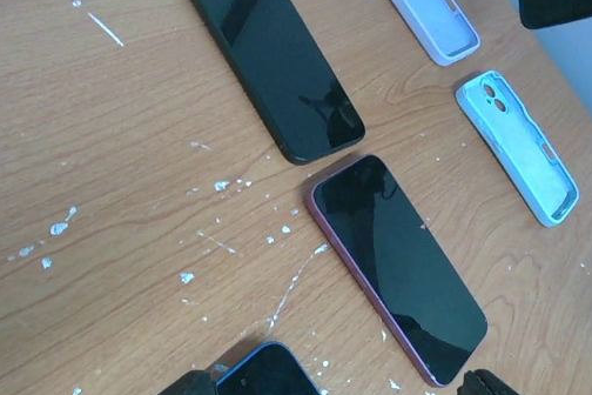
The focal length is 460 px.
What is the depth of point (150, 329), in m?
0.206
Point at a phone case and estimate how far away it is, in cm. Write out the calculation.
Position in the image: (543, 181)
Edge pixels: (474, 78), (566, 214)
Span in pixels = sqrt((566 - 474)^2 + (214 - 78)^2) = 164 px
Physical span ≈ 15.4 cm
Distance = focal length * physical span / span in pixels = 460 * 15.4 / 164 = 43.2 cm
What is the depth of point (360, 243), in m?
0.279
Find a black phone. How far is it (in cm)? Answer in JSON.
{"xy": [290, 82], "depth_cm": 29.8}
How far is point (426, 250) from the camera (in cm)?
30.8
